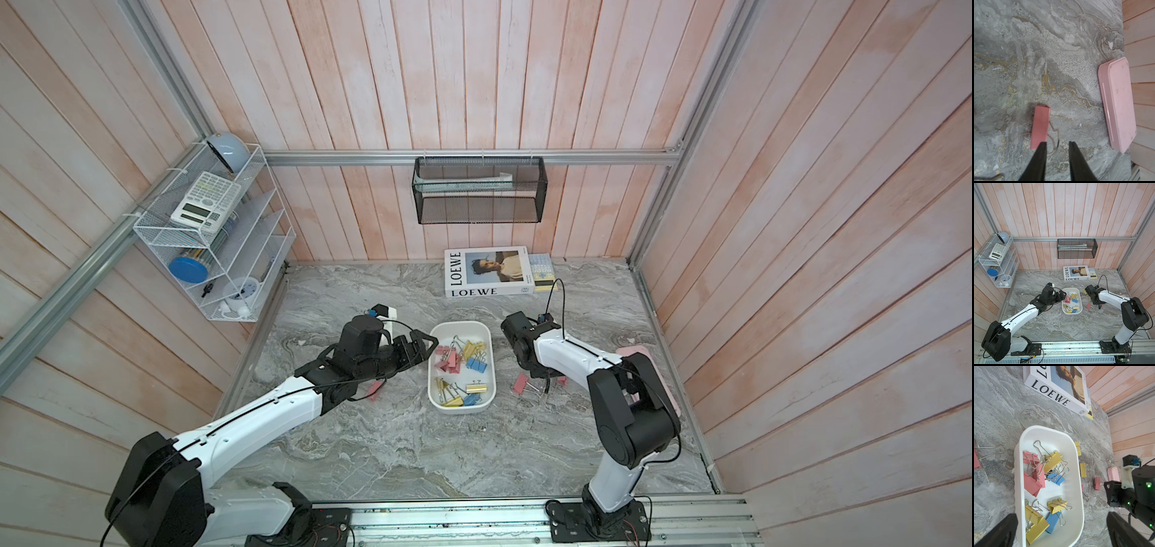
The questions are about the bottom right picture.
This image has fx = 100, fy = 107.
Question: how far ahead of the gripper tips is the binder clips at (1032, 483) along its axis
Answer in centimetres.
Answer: 10.0

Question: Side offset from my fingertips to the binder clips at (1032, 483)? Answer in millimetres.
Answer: left: 60

